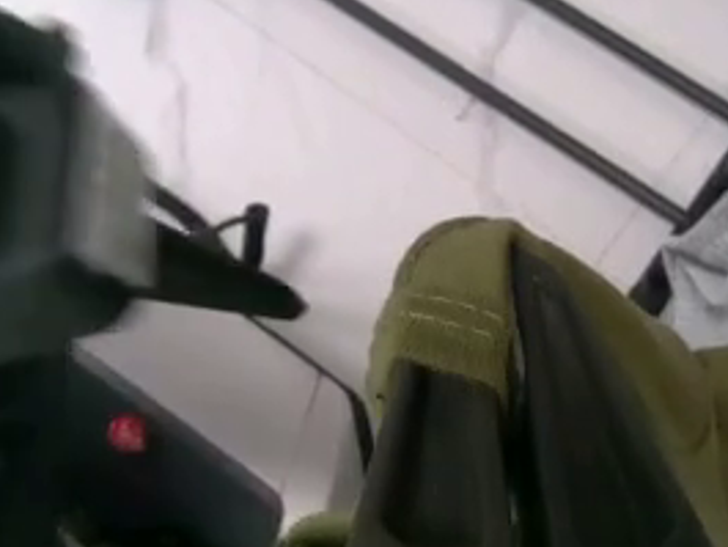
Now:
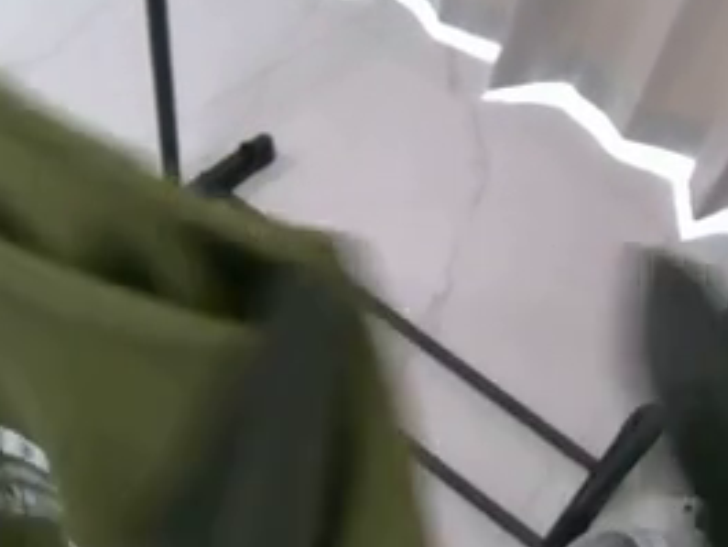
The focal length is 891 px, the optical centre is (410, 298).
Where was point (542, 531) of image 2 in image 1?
[684, 201]
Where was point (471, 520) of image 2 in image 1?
[598, 192]
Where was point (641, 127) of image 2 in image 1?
out of view
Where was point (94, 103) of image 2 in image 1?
out of view
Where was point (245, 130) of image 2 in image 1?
out of view
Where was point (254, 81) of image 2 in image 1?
out of view
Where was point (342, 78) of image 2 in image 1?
out of view
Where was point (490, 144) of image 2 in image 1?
out of view
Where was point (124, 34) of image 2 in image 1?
out of view
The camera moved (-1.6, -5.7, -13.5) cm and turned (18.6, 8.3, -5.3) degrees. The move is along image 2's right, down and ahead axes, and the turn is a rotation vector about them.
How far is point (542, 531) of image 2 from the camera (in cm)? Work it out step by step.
Same point in image 1: (684, 201)
Lens distortion: small
With the camera's turn undone = (684, 201) rotated by (-18.6, -8.3, 5.3) degrees = (546, 512)
Shift in y = 512 - 531 = -19 px
Pixels from centre = 512 - 298 = 214 px
Depth = (focal length × move down - pixels from centre × move ahead) / shift = (891 × (-5.7) - 214 × (-13.5)) / (-19) = (-5078.7 - (-2889)) / (-19) = -2189.7 / (-19) = 115.2 cm
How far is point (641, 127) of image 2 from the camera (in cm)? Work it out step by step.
Same point in image 1: out of view, so can't triangulate
Depth ≈ 148.3 cm
